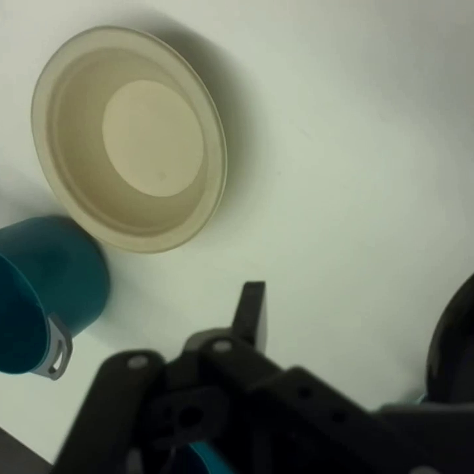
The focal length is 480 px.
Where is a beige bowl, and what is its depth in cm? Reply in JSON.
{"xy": [126, 126], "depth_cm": 37.6}
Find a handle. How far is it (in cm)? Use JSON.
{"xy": [58, 333], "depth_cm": 36.3}
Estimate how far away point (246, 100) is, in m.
0.34
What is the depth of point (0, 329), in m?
0.43
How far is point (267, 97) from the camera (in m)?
0.34
